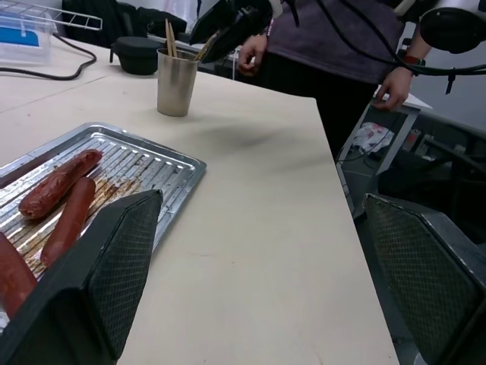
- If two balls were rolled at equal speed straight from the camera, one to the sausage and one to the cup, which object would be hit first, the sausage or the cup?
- The sausage
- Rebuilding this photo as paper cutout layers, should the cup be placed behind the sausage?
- Yes
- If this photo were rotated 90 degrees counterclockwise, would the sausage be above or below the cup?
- Below
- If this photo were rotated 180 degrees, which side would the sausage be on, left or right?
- Right
